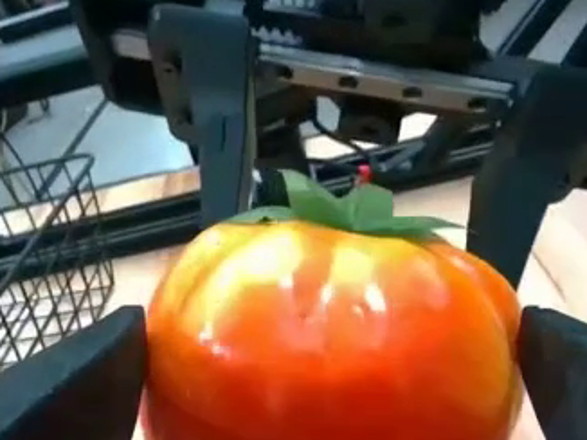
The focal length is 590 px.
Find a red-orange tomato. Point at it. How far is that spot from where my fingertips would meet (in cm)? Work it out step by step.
Where the fingertips would meet: at (336, 331), depth ≈ 11.0 cm
Red-orange tomato: at (335, 386), depth ≈ 8.5 cm
Ahead = object depth - fingertip depth = 8.5 - 11.0 = -2.5 cm
Right of the fingertips ≈ -0.2 cm
Down from the fingertips ≈ 0.4 cm
Straight-line distance = sqrt(ahead^2 + right^2 + down^2) = sqrt((-2.5)^2 + (-0.2)^2 + 0.4^2) = 2.5 cm
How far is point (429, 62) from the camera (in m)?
0.174
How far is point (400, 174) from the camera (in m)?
0.553
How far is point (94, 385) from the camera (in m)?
0.083
